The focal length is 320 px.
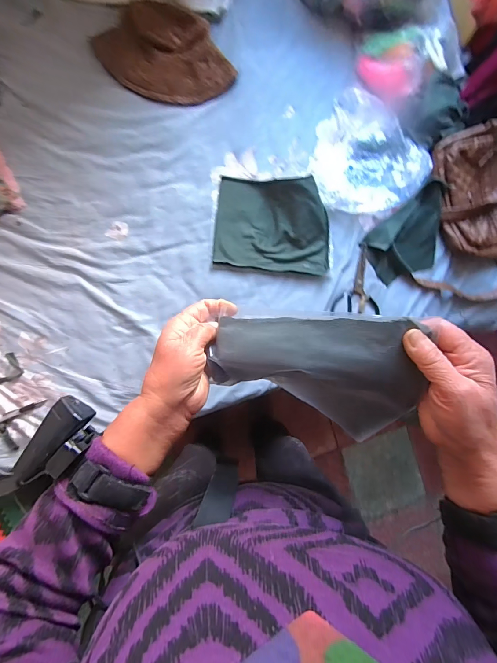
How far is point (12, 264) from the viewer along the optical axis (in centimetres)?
68.7

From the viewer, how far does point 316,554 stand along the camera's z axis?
21.6 centimetres

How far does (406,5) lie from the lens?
0.76 m

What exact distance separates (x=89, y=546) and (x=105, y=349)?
49.3cm

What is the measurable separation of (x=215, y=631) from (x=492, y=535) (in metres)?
0.23

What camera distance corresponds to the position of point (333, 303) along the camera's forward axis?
2.568 feet

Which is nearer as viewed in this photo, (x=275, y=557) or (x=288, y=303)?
(x=275, y=557)

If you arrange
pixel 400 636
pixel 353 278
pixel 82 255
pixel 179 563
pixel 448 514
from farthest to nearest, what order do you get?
pixel 353 278, pixel 82 255, pixel 448 514, pixel 179 563, pixel 400 636

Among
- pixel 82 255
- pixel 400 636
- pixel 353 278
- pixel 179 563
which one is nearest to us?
pixel 400 636

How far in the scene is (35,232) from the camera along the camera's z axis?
700mm

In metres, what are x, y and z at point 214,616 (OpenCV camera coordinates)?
(-0.018, 0.153, 0.174)

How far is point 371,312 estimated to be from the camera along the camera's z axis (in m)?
0.79

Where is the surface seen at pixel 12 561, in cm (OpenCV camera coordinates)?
(-18.0, 17.5, 24.7)

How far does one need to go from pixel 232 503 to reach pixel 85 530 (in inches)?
5.80

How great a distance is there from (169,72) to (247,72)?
0.606 ft

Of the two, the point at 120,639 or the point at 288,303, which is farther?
the point at 288,303

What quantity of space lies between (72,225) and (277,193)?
46.6cm

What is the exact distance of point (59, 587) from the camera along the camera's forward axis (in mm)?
252

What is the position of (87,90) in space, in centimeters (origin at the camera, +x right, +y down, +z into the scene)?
(-36.4, -54.2, 73.0)

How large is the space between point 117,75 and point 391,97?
0.66 metres

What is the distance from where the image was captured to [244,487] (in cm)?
39.0

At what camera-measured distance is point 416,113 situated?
0.76m

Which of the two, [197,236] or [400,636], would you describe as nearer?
[400,636]
